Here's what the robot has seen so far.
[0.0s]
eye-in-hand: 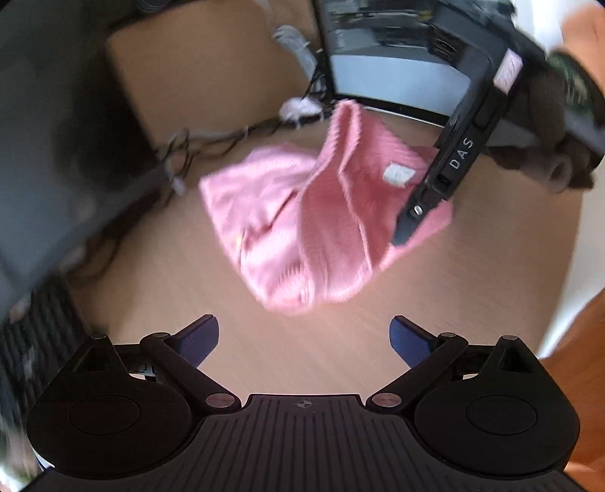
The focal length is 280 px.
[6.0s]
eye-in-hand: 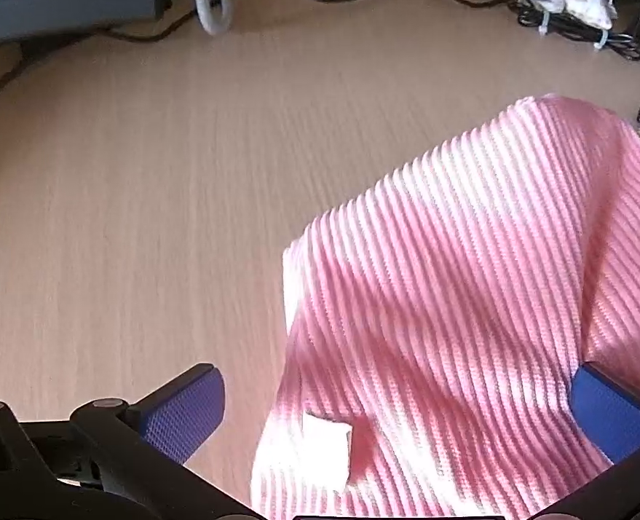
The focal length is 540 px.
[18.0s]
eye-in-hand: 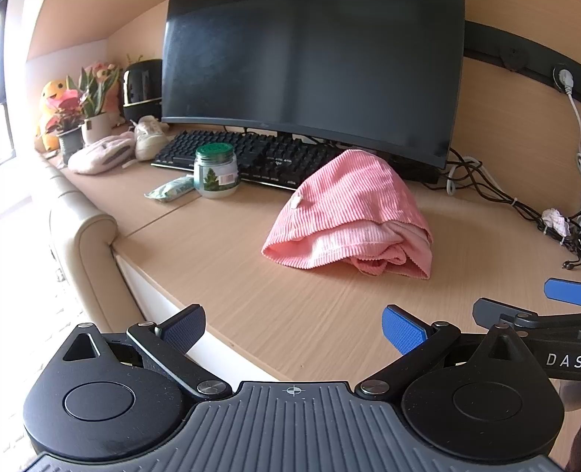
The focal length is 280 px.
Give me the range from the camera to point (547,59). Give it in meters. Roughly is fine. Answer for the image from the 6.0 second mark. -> 0.33
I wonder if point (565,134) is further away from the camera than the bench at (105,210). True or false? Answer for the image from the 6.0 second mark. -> false
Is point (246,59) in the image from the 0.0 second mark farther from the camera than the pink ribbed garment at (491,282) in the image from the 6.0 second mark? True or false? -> true
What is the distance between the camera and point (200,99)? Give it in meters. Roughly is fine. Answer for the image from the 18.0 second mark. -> 0.57
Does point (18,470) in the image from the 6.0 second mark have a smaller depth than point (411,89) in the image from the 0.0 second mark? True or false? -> true
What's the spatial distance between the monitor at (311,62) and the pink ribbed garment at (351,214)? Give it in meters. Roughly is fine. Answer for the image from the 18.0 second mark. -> 0.30
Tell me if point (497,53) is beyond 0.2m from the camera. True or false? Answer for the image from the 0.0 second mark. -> false
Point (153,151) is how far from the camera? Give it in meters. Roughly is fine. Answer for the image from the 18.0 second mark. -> 0.62
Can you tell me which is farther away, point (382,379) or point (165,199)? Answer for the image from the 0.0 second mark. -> point (165,199)
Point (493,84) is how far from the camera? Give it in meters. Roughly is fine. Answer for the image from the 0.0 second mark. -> 0.11
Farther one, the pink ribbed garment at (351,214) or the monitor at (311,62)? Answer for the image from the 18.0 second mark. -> monitor
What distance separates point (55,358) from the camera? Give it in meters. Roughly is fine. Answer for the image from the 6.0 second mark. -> 0.19
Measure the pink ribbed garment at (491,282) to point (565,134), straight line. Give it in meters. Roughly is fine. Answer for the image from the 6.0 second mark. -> 0.05
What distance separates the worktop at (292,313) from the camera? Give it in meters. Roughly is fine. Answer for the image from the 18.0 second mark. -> 0.28
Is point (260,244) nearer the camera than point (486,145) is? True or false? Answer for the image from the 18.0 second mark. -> true
